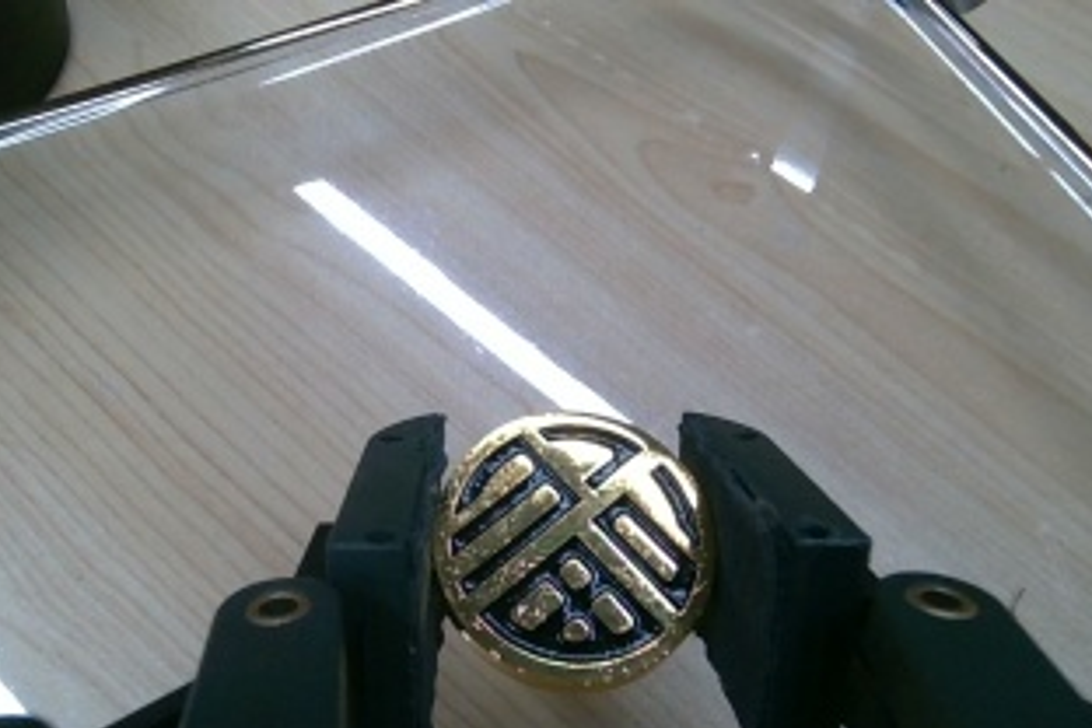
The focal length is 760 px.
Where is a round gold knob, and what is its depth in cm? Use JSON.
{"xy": [568, 544], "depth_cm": 8.7}
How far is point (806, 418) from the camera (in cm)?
14.7
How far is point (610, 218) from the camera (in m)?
0.17
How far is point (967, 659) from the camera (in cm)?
6.0
